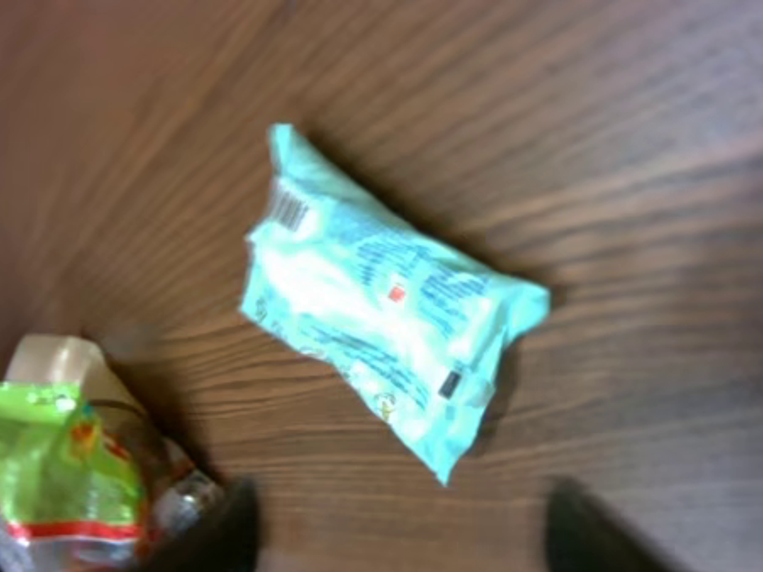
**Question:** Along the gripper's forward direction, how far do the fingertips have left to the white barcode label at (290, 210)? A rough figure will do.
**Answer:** ~5 in

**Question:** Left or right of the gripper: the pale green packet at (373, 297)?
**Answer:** left

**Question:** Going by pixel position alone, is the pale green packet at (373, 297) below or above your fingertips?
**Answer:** above

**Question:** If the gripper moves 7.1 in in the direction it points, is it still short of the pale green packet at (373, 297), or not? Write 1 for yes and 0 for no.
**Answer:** 0

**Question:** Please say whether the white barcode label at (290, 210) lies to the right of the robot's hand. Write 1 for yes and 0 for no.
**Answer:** 0

